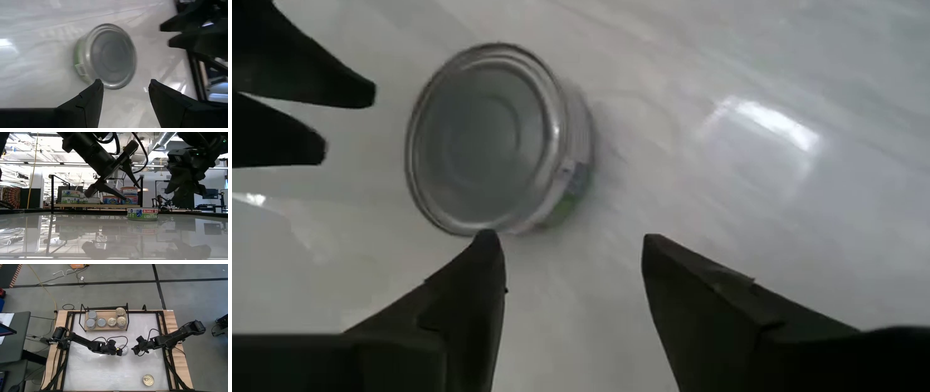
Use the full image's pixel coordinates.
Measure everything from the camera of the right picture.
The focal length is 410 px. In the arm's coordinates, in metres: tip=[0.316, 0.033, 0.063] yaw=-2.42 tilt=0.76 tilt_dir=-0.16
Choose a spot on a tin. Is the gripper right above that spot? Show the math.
Tin: pixel (496, 137)
Where the gripper would land: (642, 252)
Error right in the image ≈ -0.047 m
Error up in the image ≈ 0.045 m
Image right, in the arm's axes = (cos(yaw), sin(yaw)) = (cos(-2.42), sin(-2.42)) = (-0.751, -0.661)
Image up, in the arm's axes = (-sin(yaw), cos(yaw)) = (0.661, -0.751)
Move = error right × image right + error up × image up = -0.047 × (-0.751, -0.661) + 0.045 × (0.661, -0.751) = (0.065, -0.003) m
Target = tip + move = (0.316, 0.033) + (0.065, -0.003) = (0.381, 0.030) m
Length of the move = √(0.065² + (-0.003)²) = 0.065 m
Lined up (within 0.02 m)? 0.065 ≥ 0.02, so no
